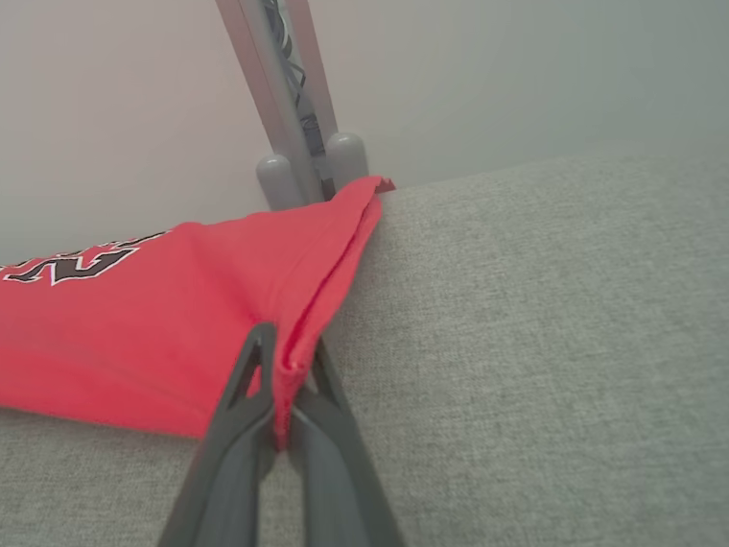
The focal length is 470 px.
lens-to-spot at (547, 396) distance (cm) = 14.0
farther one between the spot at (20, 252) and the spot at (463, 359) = spot at (20, 252)
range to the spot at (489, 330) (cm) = 16.0
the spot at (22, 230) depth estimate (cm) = 54.6
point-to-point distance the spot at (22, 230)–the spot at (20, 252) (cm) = 3.9
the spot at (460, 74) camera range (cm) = 46.2
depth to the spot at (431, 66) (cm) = 45.4
